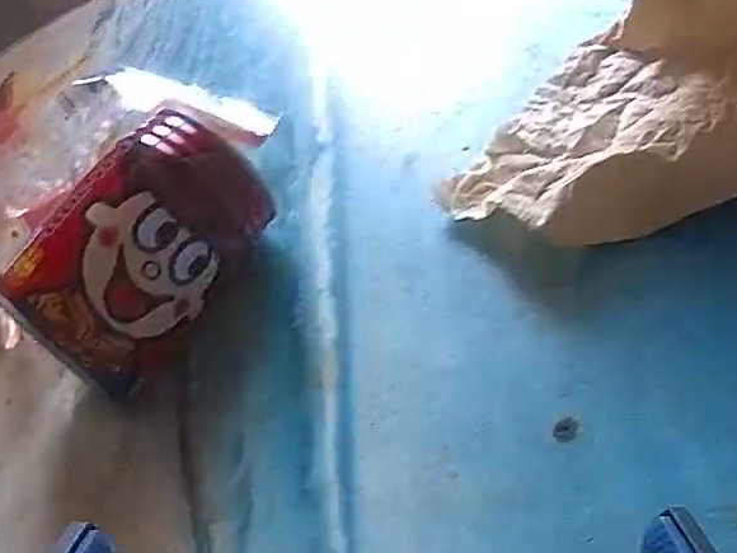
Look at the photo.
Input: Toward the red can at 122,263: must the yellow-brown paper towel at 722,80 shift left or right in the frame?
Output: left
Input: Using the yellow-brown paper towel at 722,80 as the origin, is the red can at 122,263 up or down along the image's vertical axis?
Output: down
